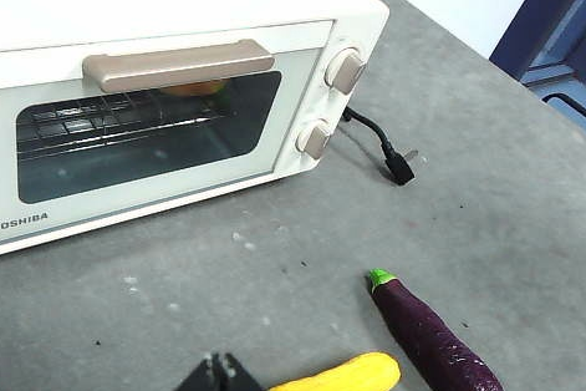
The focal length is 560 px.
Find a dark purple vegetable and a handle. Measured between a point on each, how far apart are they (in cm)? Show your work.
Dark purple vegetable: pixel (465, 385), depth ≈ 45.5 cm
Handle: pixel (187, 65), depth ≈ 36.9 cm
Offset across the image ≈ 31.5 cm
Depth offset = 45.5 − 36.9 = 8.6 cm
Straight-line distance = √(offset across the image² + depth offset²) = √(31.5² + 8.6²) = 32.7 cm
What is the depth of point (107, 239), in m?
0.509
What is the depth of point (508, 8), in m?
1.416
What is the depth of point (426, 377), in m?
0.485
